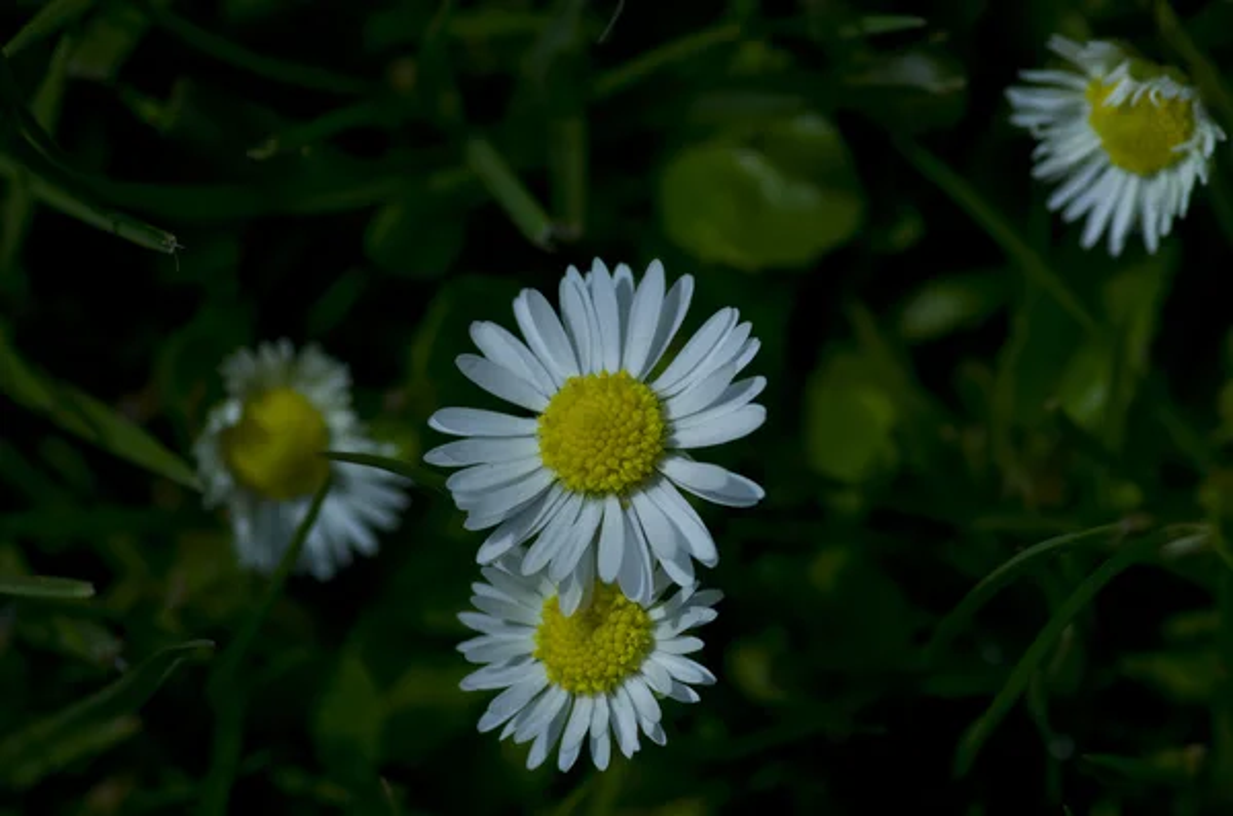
<question>What's farther from the viewpoint: the round green leaf located at (763,196) or the white daisy located at (601,432)?</question>
<answer>the round green leaf</answer>
<question>What's farther from the viewpoint: the yellow disc floret located at (603,432) or point (233,477)?</question>
<answer>point (233,477)</answer>
<question>What's farther from the viewpoint: point (779,673) or point (473,467)?</question>
<answer>point (779,673)</answer>
<question>From the camera, how far is the white petal located at (644,319) (cm)?</question>
<answer>about 13.5 centimetres</answer>
<question>What depth does the camera see the green grass blade located at (1047,646) at (cm)?</question>
<answer>about 13.7 centimetres</answer>
